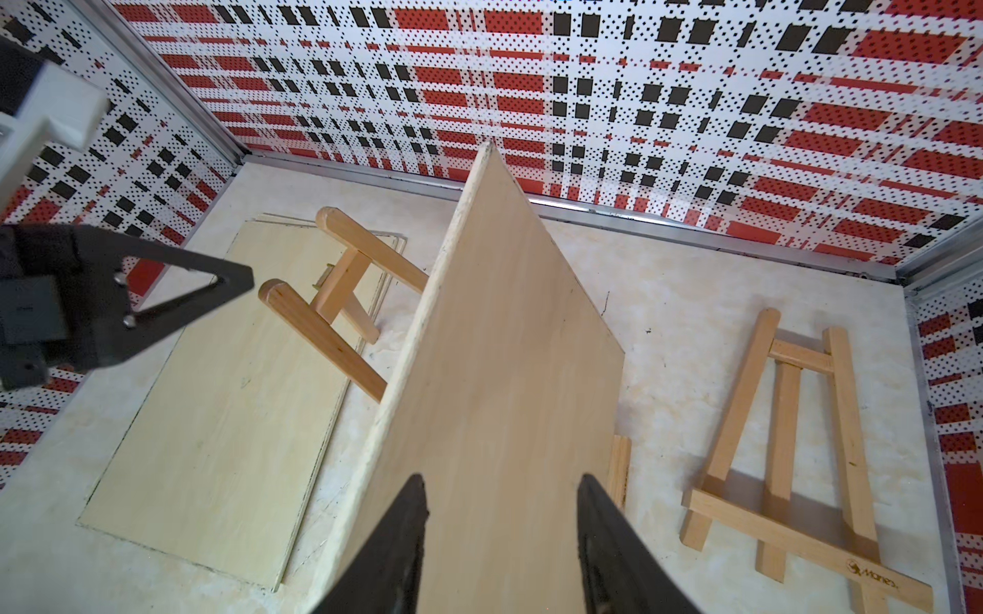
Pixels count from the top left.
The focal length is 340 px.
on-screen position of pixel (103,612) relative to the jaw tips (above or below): below
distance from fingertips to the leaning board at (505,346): 112 millimeters
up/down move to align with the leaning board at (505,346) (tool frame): 25 millimeters down
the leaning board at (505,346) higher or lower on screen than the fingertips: higher
